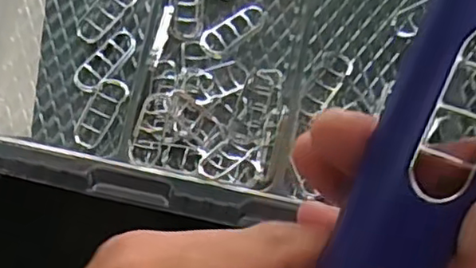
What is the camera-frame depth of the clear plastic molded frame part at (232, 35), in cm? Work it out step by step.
Edge pixels: (202, 50), (264, 11)
True size across the line of sight ≈ 5.2 cm
Size in pixels = √((264 − 202)² + (50 − 11)²) = 73 px
Focal length ≈ 600 px
Depth = focal length × true size / size in pixels = 600 × 5.2 / 73 = 42.7 cm
